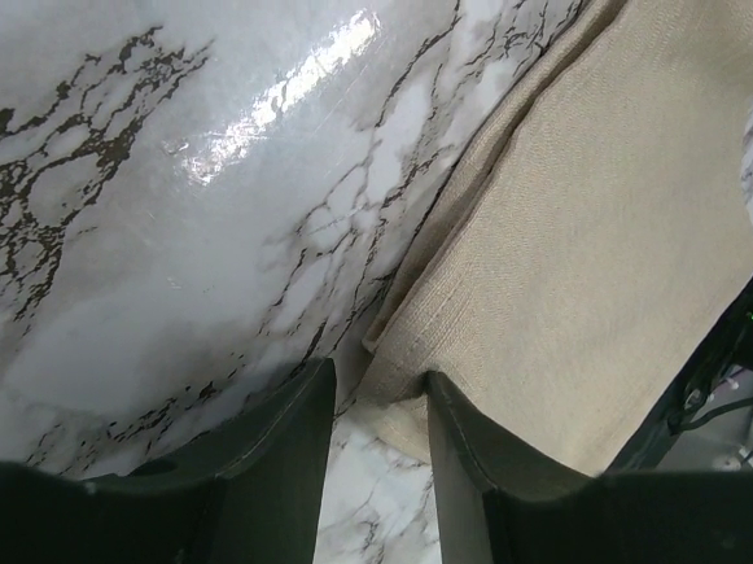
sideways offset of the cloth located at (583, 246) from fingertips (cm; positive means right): +8.9
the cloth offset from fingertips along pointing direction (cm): 8.2
